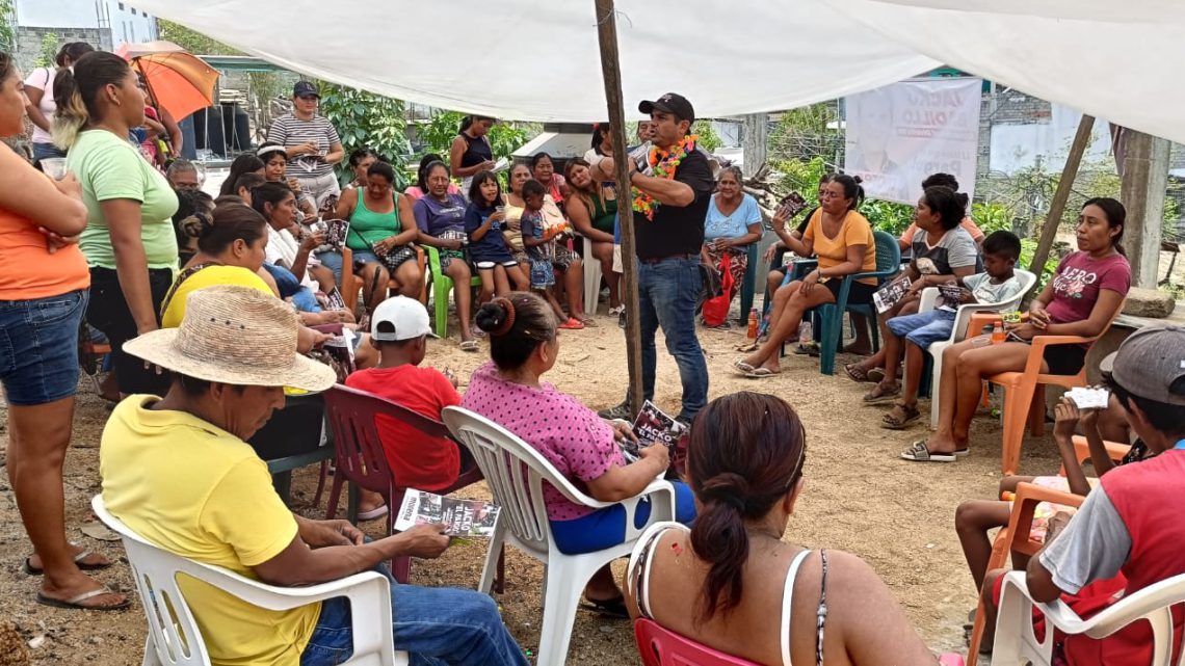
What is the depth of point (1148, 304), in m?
5.074
